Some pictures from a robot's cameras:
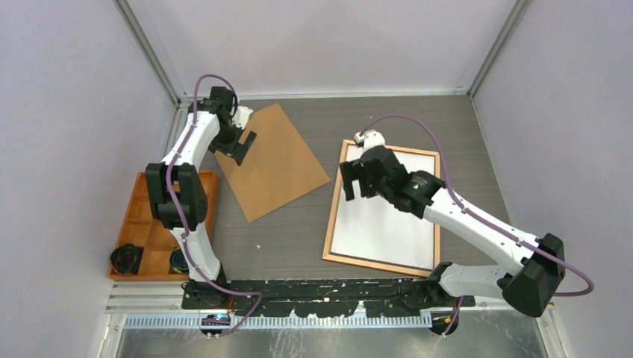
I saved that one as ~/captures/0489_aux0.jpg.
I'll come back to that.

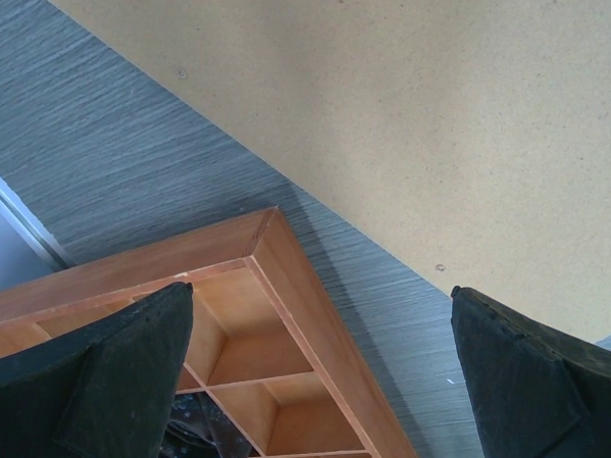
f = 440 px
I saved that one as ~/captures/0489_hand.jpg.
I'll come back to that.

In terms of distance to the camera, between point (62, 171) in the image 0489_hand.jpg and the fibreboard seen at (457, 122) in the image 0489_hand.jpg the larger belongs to point (62, 171) in the image 0489_hand.jpg.
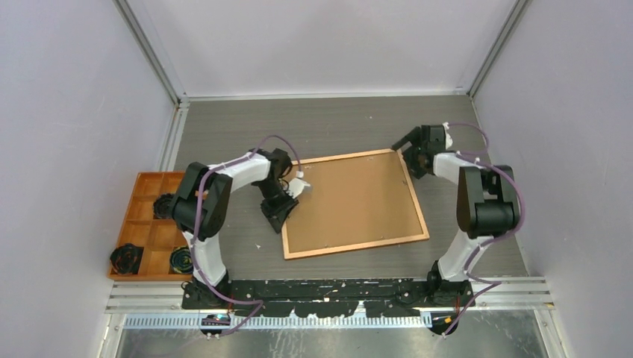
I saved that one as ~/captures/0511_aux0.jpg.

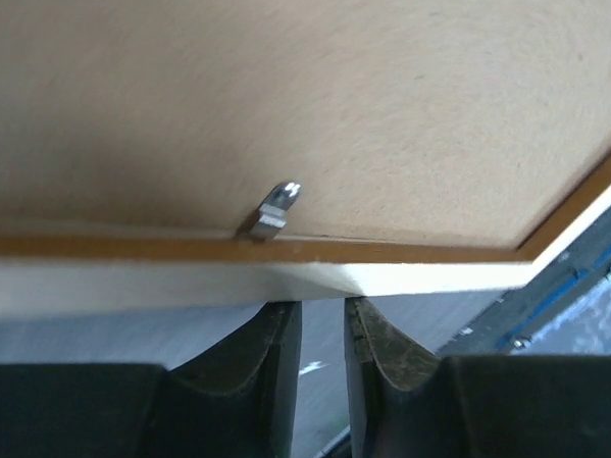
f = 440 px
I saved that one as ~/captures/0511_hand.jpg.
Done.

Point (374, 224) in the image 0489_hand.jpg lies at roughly 250 mm from the camera.
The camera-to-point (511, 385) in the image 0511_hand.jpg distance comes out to 32 mm.
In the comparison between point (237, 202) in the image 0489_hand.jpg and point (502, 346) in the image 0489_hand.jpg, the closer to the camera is point (502, 346) in the image 0489_hand.jpg.
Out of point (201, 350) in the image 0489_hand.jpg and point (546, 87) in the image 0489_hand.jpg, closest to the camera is point (546, 87) in the image 0489_hand.jpg.
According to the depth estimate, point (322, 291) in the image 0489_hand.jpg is 281 mm from the camera.
